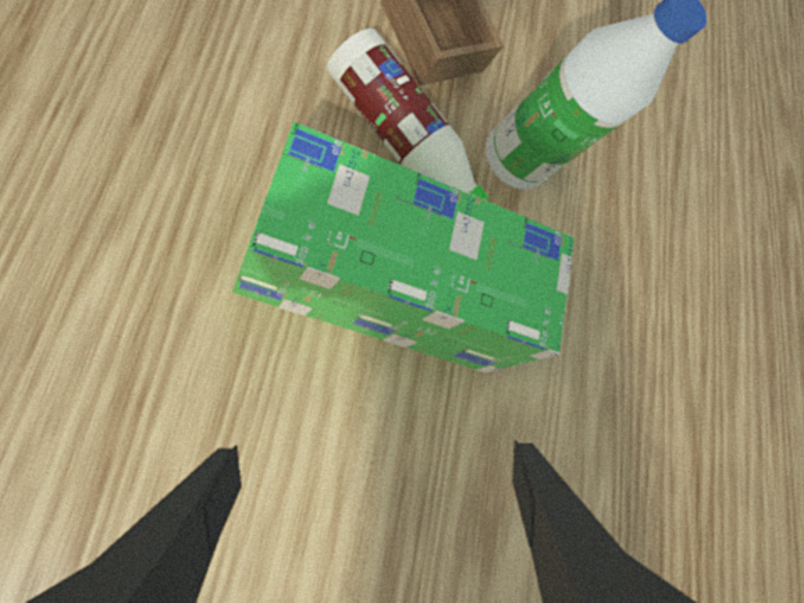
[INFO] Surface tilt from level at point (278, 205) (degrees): 0
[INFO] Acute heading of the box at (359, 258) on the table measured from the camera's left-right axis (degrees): 14
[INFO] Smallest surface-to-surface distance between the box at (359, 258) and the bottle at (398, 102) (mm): 23
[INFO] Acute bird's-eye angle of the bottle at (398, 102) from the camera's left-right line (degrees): 49
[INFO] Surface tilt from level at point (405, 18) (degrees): 90
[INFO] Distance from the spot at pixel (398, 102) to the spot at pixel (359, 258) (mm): 162
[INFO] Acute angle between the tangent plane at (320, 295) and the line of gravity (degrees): 0
